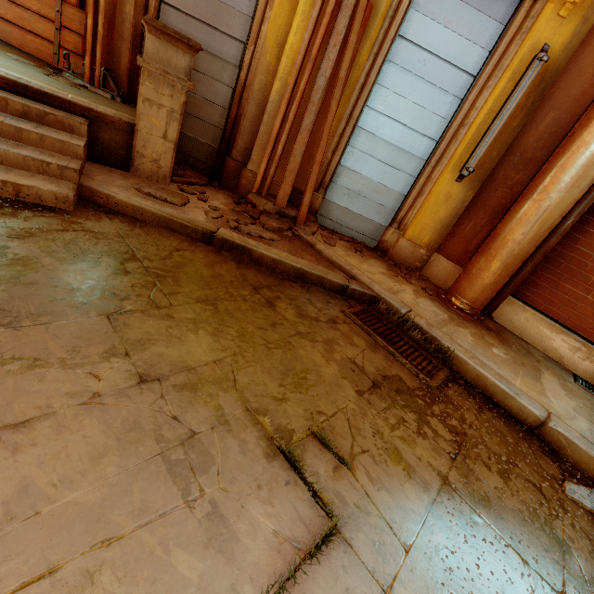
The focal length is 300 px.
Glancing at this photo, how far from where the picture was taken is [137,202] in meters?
2.96

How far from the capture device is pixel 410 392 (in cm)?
245

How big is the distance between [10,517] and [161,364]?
0.81 m

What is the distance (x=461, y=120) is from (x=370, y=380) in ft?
13.0

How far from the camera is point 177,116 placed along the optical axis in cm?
339

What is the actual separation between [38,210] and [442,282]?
5.08 metres

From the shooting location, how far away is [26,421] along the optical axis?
3.98 feet

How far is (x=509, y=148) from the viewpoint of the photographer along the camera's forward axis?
4.09m

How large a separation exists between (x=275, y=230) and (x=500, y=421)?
3.18 meters

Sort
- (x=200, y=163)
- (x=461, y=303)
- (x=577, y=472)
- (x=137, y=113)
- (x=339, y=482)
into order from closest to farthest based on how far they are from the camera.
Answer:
(x=339, y=482), (x=577, y=472), (x=137, y=113), (x=461, y=303), (x=200, y=163)

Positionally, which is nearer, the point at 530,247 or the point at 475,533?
the point at 475,533

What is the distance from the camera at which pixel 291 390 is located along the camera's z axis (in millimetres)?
1938

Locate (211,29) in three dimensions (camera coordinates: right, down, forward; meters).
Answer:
(-1.15, -3.58, 3.97)

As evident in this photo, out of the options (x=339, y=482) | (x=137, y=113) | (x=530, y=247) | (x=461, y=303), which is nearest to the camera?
(x=339, y=482)

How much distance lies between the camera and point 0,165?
8.18ft

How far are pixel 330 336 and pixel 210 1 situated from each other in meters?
4.56

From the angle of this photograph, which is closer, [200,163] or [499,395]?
[499,395]

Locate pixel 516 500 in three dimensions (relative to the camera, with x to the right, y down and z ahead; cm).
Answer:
(143, 133, 194)

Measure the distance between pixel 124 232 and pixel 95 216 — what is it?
319 millimetres

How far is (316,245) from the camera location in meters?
3.96

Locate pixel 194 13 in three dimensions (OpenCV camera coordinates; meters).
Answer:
(-1.35, -3.73, 3.91)

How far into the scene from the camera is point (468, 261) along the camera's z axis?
4566mm
